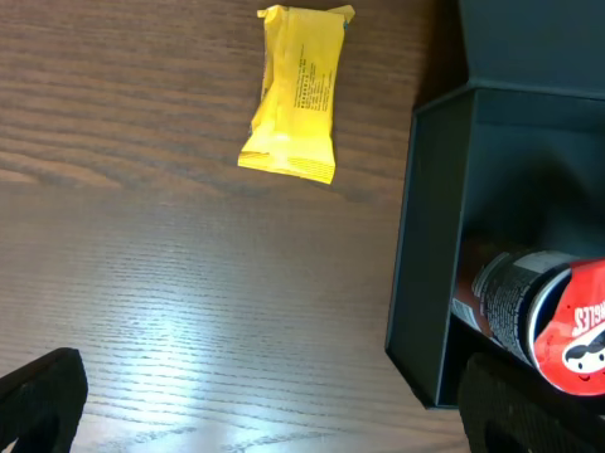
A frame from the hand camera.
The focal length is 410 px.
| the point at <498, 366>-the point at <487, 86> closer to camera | the point at <498, 366> |
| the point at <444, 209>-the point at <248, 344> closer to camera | the point at <444, 209> |
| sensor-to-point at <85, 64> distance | 0.273 m |
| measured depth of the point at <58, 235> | 0.283 m |
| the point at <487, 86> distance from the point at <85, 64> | 0.256 m |
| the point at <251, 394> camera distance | 0.310 m |
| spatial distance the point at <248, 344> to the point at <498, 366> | 0.242 m |
